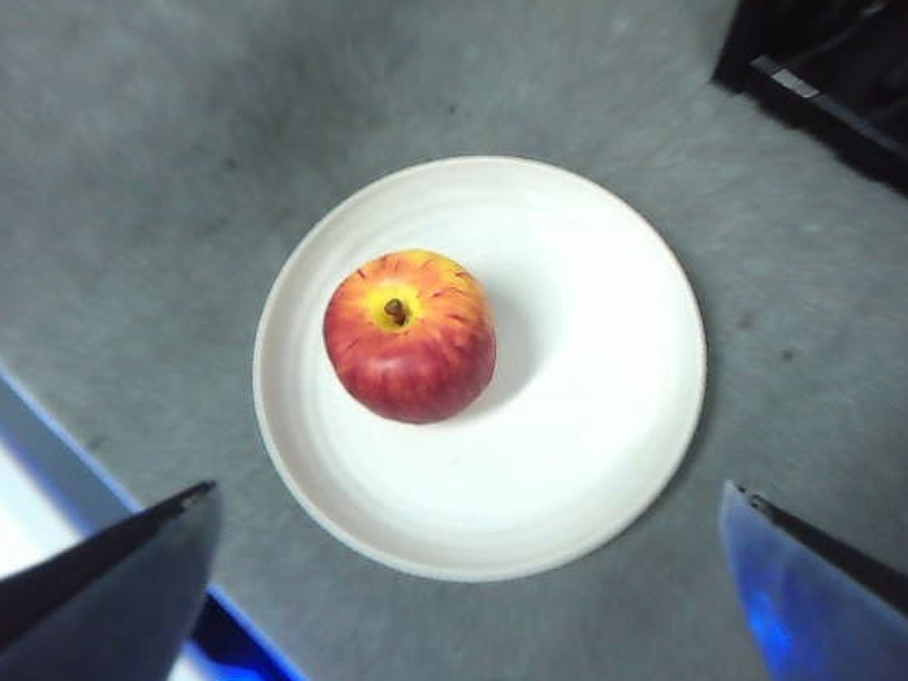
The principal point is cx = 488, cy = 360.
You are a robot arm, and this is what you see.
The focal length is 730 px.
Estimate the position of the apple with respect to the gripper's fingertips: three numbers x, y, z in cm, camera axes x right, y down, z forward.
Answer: (-3.2, -4.5, 16.0)
